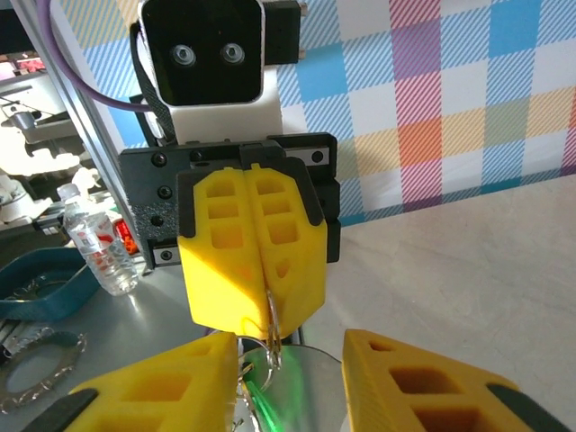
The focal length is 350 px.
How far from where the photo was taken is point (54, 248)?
794mm

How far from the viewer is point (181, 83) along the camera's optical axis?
137mm

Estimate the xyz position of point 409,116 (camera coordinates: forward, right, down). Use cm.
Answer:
(68.4, 24.3, -19.6)

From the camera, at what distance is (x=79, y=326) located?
2.071 ft

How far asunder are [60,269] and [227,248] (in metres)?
0.855

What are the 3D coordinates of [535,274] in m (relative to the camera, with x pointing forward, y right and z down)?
(0.507, 0.365, 0.082)

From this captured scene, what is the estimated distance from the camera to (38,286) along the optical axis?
784mm

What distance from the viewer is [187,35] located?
12.4 cm

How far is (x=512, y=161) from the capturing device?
2.457 ft

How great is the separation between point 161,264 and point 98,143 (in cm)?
57.0

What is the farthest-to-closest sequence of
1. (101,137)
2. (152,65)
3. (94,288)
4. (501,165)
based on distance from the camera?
(501,165) → (94,288) → (101,137) → (152,65)

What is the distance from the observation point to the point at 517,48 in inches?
25.17

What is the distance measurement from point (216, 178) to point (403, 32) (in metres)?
0.616

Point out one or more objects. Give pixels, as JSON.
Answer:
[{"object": "light green-headed key", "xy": [258, 390]}]

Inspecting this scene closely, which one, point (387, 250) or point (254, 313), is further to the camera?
point (387, 250)

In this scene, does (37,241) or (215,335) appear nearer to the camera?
(215,335)

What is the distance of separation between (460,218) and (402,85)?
27.2cm

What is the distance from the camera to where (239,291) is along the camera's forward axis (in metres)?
0.103
